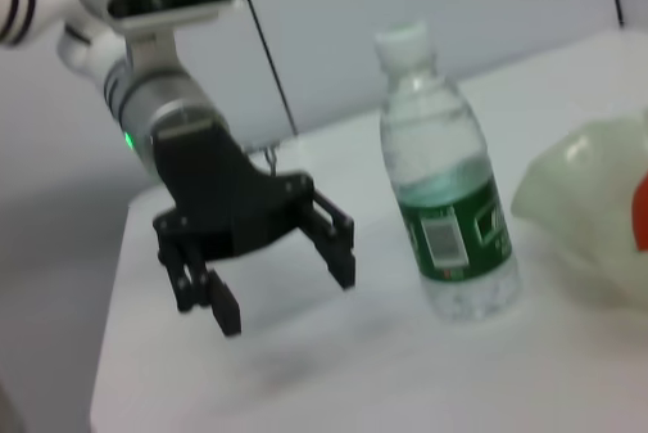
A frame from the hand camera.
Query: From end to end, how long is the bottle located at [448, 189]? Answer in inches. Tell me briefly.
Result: 7.0 in end to end.
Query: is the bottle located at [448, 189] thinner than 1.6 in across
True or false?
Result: False
